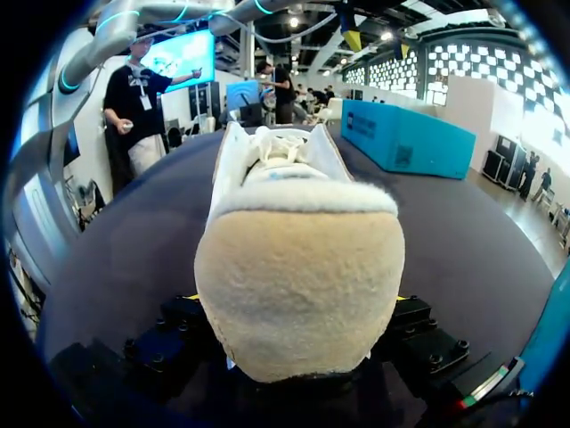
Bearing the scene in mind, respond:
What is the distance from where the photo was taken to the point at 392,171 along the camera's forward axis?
0.35m

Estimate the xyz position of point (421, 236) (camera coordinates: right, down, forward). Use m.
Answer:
(0.153, 0.022, 0.194)

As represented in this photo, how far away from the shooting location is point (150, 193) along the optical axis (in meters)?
0.29

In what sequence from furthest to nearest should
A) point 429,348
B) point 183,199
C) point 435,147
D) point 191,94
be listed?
1. point 191,94
2. point 435,147
3. point 183,199
4. point 429,348

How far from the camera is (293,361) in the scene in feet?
0.16

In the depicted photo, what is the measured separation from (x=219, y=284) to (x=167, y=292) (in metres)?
0.14

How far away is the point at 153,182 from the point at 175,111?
4360 mm

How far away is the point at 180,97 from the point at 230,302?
5121 millimetres

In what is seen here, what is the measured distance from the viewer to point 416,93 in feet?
13.59

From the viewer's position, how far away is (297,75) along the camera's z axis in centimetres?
528.4

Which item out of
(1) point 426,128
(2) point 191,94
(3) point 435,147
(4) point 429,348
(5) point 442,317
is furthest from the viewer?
(2) point 191,94

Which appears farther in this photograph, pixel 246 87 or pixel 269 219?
pixel 246 87

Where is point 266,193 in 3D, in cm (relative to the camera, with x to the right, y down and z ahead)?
(-0.9, -0.7, 5.2)

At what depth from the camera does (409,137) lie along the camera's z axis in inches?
12.06

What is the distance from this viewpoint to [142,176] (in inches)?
14.90

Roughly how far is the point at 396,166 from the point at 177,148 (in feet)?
2.40

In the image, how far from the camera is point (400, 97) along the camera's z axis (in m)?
4.61

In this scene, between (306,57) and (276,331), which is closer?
(276,331)

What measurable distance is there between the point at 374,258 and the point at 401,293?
0.404ft

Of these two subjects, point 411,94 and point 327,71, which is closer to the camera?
point 411,94

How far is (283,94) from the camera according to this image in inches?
93.94

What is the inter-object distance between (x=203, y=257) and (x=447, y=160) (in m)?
0.51

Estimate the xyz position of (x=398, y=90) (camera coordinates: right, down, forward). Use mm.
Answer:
(3449, -4392, 4590)
